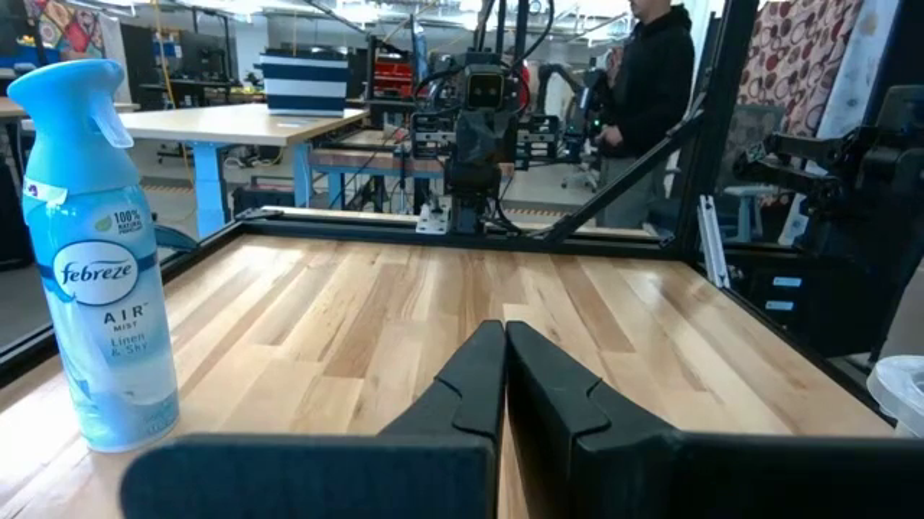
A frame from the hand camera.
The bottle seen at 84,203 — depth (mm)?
257
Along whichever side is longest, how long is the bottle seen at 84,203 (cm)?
24
